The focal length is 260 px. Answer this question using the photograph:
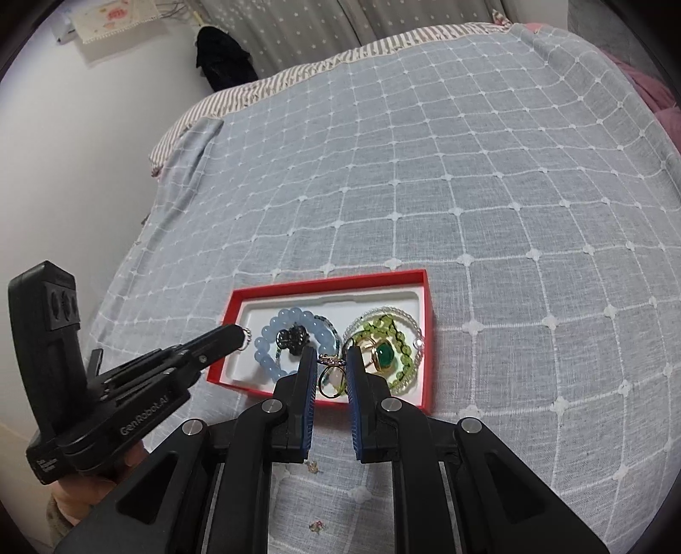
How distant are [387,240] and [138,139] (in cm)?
203.1

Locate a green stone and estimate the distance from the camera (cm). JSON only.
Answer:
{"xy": [385, 353], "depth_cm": 16.4}

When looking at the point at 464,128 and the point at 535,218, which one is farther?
the point at 464,128

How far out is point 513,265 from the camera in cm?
20.1

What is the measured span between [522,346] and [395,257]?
15.2cm

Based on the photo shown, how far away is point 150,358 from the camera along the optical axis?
149 millimetres

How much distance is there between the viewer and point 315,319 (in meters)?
0.20

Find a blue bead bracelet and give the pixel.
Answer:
(272, 327)

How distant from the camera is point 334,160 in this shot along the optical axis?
1.450 ft

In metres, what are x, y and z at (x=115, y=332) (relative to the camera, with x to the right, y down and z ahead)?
(-0.528, 0.107, 0.463)

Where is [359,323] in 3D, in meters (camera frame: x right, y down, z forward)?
(0.019, 0.026, 0.194)

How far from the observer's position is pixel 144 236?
0.67 m

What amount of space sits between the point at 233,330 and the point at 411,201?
0.818 feet

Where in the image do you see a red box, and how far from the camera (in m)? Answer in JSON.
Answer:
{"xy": [327, 284], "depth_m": 0.208}

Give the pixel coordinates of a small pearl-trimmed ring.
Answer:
(244,340)

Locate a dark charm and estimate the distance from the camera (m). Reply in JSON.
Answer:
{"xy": [291, 336], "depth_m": 0.196}

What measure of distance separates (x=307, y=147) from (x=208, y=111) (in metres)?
0.59

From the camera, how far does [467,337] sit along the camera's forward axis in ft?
0.62

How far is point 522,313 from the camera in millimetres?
176

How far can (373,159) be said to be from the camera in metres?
0.40

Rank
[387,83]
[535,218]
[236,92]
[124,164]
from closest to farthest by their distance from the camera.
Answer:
[535,218], [387,83], [236,92], [124,164]

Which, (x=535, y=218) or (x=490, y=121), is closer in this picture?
(x=535, y=218)

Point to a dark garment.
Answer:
[221, 56]
